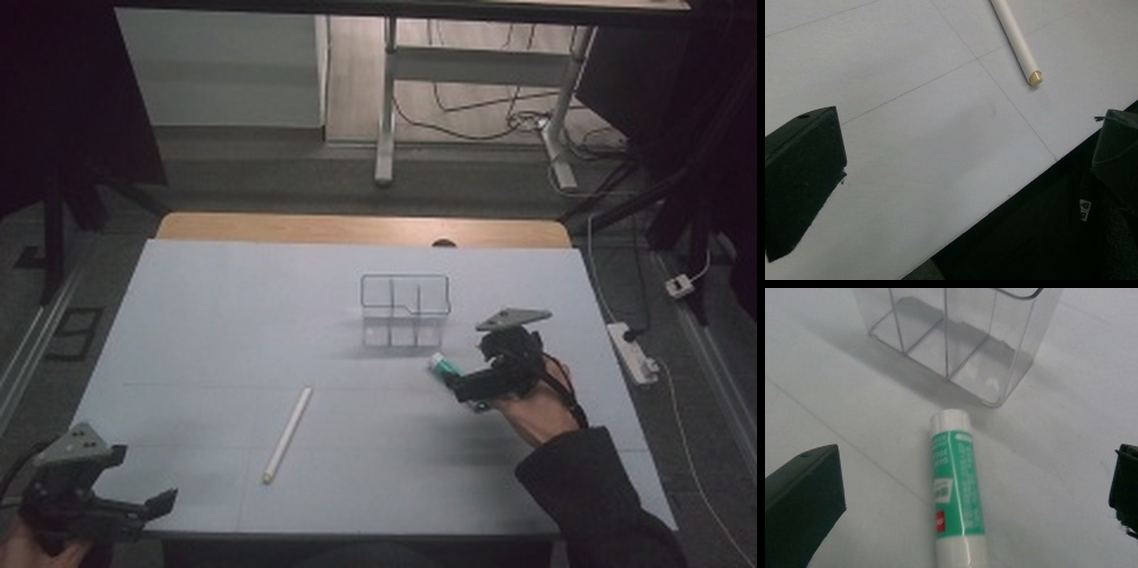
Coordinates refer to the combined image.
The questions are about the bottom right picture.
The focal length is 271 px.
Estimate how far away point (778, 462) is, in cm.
17.1
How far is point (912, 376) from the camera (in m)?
0.20
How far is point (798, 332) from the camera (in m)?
0.22
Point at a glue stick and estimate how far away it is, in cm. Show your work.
Position in the image: (955, 493)
Edge pixels: (935, 499), (979, 496)
Size in the image = √((979 − 935)² + (499 − 496)²) = 44 px
Physical size ≈ 2.3 cm
Distance = focal length × physical size ÷ size in the image = 271 × 2.3 ÷ 44 = 14.2 cm
